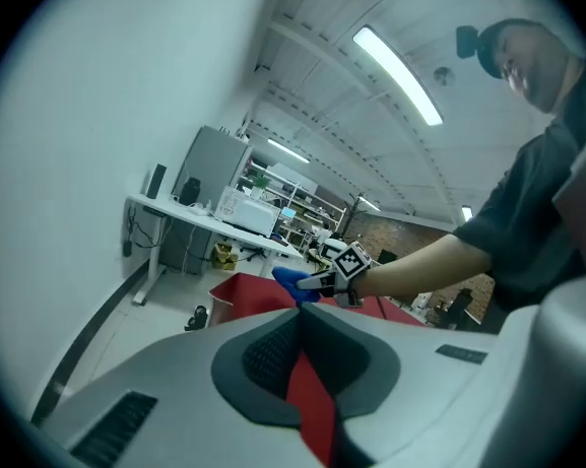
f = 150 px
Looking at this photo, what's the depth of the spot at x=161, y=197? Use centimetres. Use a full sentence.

In this image, the depth of the spot at x=161, y=197 is roughly 95.5 centimeters.

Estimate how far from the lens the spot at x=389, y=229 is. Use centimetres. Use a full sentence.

The camera is separated from the spot at x=389, y=229 by 487.2 centimeters.

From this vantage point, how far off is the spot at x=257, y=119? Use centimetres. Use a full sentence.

The image puts the spot at x=257, y=119 at a depth of 329.3 centimeters.

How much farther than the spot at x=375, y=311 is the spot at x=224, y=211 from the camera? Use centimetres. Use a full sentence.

The range offset of the spot at x=224, y=211 beyond the spot at x=375, y=311 is 37.0 centimeters.

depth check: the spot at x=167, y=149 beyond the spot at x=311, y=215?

No

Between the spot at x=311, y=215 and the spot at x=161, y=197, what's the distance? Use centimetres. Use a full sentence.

The distance of the spot at x=311, y=215 from the spot at x=161, y=197 is about 422.9 centimeters.

